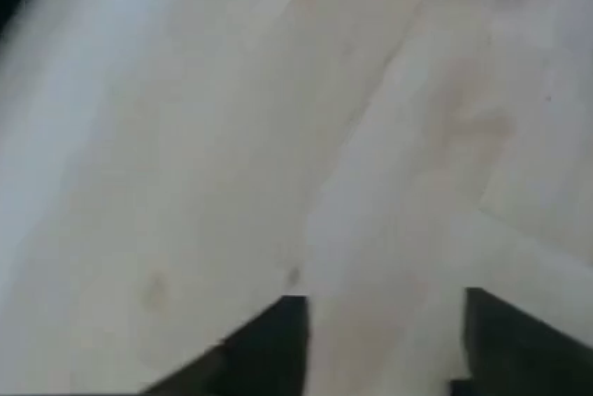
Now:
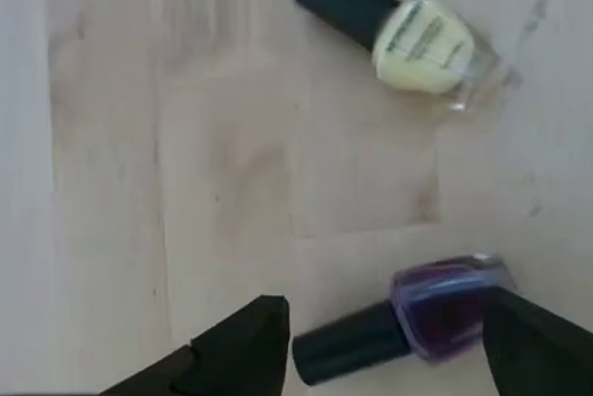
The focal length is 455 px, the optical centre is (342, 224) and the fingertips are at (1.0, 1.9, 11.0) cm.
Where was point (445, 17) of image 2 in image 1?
out of view
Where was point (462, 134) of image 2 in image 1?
out of view
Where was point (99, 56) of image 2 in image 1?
out of view
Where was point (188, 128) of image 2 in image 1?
[435, 53]
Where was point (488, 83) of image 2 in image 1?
out of view
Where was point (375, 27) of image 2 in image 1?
out of view
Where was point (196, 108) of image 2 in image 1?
[454, 41]
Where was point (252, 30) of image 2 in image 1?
[551, 4]
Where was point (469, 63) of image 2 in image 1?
out of view
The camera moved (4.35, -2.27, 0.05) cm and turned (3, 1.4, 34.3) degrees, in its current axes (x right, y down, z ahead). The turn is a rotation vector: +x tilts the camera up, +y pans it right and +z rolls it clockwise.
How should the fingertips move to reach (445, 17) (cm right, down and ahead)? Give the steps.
Same point in image 1: out of view, so can't triangulate
Depth: about 12.3 cm
Right of the camera = (x - centre x) * depth / focal length = (445 - 342) * 12.3 / 455 = 2.8 cm
Down from the camera = (y - centre y) * depth / focal length = (17 - 224) * 12.3 / 455 = -5.6 cm
Offset = (right, down, depth) - fingertips = (2.8, -5.6, 12.3) - (1.0, 1.9, 11.0) = (1.8, -7.5, 1.3) cm
Between the fingers? no
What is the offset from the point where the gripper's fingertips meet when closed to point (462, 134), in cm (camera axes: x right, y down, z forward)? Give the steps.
Same point in image 1: out of view, so can't triangulate
Depth: about 12.7 cm
Right of the camera = (x - centre x) * depth / focal length = (462 - 342) * 12.7 / 455 = 3.3 cm
Down from the camera = (y - centre y) * depth / focal length = (134 - 224) * 12.7 / 455 = -2.5 cm
Offset = (right, down, depth) - fingertips = (3.3, -2.5, 12.7) - (1.0, 1.9, 11.0) = (2.3, -4.4, 1.7) cm
Between the fingers? no
